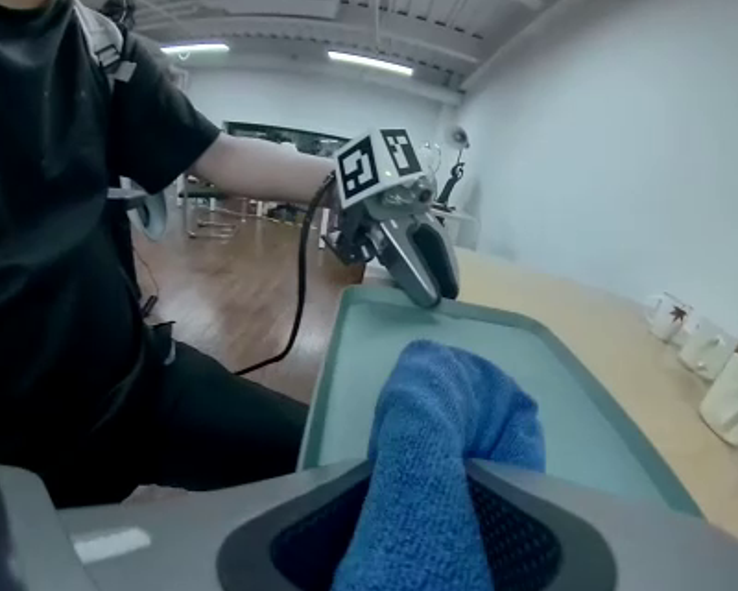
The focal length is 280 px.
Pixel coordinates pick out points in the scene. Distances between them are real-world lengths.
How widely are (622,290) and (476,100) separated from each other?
353.2 cm

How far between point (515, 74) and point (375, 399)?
3.42m

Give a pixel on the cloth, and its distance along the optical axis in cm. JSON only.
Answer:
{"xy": [438, 414], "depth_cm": 9.9}

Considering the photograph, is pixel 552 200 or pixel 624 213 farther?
pixel 552 200

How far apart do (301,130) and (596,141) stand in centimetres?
448.7

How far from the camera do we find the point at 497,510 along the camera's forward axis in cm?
5.9

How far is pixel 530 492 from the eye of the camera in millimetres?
58

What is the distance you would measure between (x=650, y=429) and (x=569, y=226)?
5.042ft

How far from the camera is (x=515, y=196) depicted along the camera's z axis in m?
1.96

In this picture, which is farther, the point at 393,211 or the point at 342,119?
the point at 342,119

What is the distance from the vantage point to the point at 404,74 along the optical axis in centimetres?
398.8

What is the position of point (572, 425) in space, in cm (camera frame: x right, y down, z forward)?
(15.2, 9.8, 16.1)

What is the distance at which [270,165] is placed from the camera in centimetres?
37.1

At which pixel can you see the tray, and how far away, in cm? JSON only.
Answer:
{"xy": [358, 353], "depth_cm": 21.1}

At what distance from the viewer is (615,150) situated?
1006 mm

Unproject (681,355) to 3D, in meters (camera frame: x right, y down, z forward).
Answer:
(0.569, 0.098, 0.310)

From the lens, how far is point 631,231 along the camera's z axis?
88.1 centimetres

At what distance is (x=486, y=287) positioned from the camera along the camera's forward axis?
1.399 ft

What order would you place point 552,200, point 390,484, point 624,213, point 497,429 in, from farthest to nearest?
point 552,200 → point 624,213 → point 497,429 → point 390,484
